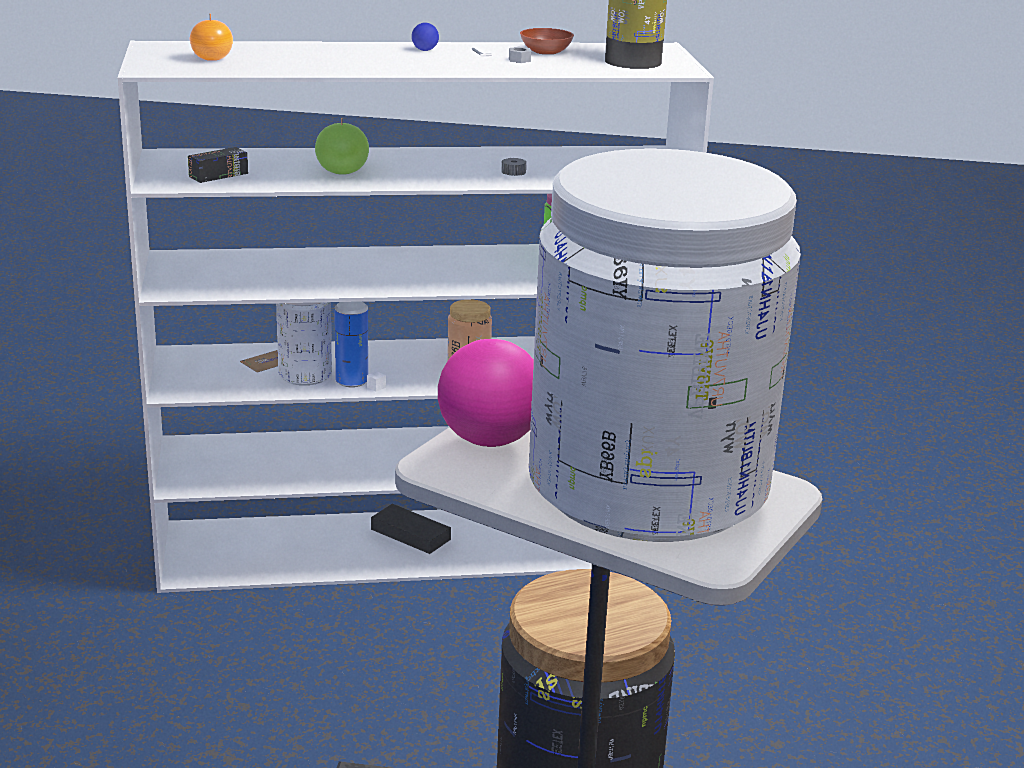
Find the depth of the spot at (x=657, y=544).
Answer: 19.9 inches, roughly.
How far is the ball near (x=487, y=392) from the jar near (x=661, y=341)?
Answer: I'd say 3.6 inches.
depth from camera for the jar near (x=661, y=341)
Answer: 18.4 inches from the camera.
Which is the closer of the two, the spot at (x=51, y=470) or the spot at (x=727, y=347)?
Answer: the spot at (x=727, y=347)
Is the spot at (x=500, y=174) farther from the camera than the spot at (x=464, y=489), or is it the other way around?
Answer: It's the spot at (x=500, y=174).
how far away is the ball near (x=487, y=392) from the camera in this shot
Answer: It's roughly 21.2 inches from the lens.
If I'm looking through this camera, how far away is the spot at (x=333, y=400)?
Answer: Around 94.7 inches.
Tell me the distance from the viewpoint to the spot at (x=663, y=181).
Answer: Estimated at 19.3 inches.
